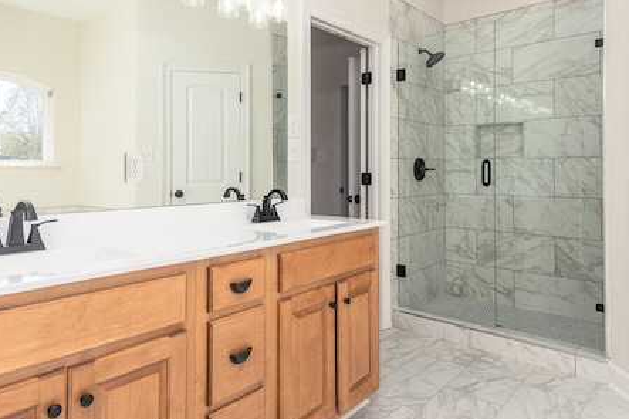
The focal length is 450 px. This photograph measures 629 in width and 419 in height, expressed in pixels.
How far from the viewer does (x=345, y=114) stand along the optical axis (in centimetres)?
459

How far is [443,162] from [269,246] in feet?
8.68

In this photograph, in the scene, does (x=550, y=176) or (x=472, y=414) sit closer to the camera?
(x=472, y=414)

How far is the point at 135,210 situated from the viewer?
5.83ft

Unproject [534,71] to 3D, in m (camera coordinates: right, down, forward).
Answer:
(1.68, -1.05, 3.30)

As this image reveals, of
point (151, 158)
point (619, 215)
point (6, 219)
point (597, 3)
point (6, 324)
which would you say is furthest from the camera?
point (597, 3)

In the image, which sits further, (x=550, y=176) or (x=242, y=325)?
(x=550, y=176)

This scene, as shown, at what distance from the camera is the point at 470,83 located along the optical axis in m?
3.62

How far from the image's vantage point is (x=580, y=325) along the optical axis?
10.2 ft

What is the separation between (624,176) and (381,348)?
1712mm

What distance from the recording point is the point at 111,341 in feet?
3.78

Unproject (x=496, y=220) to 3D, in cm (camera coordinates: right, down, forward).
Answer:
(149, 9, 361)

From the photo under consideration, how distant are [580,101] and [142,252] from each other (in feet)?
10.2

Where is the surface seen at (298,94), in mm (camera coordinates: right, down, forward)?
(-83, -633, 2437)

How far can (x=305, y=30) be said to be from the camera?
246 cm

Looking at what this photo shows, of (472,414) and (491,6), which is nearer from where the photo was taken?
(472,414)

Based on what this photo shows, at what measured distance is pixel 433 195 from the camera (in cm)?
369

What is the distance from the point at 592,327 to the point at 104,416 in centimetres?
310

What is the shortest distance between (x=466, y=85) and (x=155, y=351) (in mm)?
3259

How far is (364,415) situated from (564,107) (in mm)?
2577

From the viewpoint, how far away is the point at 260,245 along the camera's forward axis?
150 centimetres

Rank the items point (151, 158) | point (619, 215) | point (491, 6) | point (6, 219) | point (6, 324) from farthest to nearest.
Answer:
point (491, 6) > point (619, 215) > point (151, 158) > point (6, 219) > point (6, 324)

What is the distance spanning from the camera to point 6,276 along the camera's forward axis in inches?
42.8
